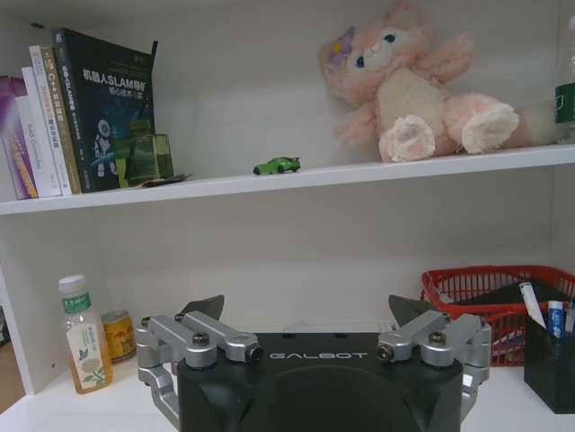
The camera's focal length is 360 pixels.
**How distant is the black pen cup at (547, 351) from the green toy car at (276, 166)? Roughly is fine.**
Roughly 45 cm in a straight line.

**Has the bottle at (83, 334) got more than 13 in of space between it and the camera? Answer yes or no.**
Yes.

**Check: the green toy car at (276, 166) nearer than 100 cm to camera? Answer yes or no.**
Yes.

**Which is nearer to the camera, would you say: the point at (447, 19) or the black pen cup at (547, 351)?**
It's the black pen cup at (547, 351).

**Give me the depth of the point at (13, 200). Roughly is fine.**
Approximately 61 cm.

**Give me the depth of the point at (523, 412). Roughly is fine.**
It's 47 cm away.

